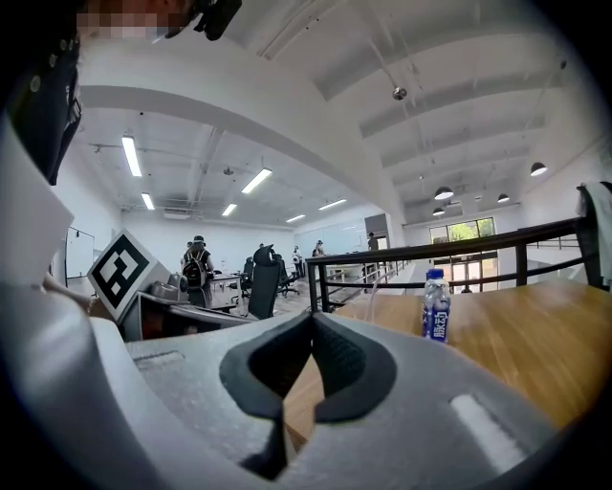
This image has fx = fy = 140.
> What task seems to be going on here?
Possibly reaching for a bottle with a gripper
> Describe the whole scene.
A fisheye view shows a gripper with dark fingers in front of a wooden table with a blue-capped bottle on it. Behind it is a large white room with ceiling lights, office chairs, a dark railing and a few people standing in the background. A black and white square marker is on the left.
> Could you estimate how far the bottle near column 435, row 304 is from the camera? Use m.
0.27 meters
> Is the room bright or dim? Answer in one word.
Bright
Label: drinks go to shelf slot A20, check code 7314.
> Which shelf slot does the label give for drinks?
The label gives shelf slot A20.
